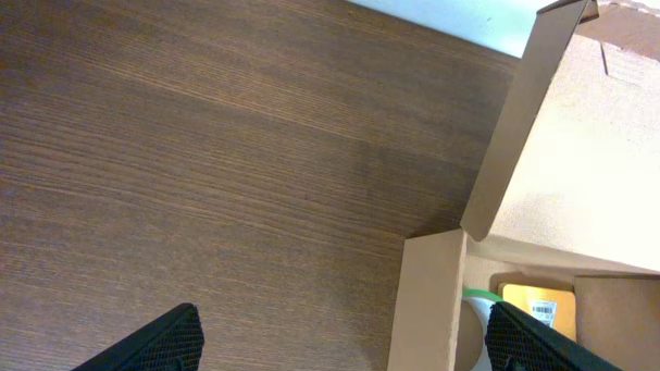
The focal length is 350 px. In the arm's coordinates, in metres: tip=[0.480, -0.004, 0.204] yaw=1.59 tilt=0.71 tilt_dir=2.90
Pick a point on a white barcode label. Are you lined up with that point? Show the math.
White barcode label: at (542, 308)
Going straight down, the gripper lands at: (293, 290)
Error right in the image ≈ 0.231 m
Error up in the image ≈ -0.017 m
Image right, in the arm's axes = (cos(yaw), sin(yaw)) = (cos(1.59), sin(1.59)) = (-0.019, 1.000)
Image up, in the arm's axes = (-sin(yaw), cos(yaw)) = (-1.000, -0.019)
Move = error right × image right + error up × image up = 0.231 × (-0.019, 1.000) + (-0.017) × (-1.000, -0.019) = (0.013, 0.231) m
New position = tip + move = (0.480, -0.004) + (0.013, 0.231) = (0.493, 0.227) m
Distance to move = √(0.013² + 0.231²) = 0.231 m
Lined up (within 0.02 m)? 0.231 ≥ 0.02, so no
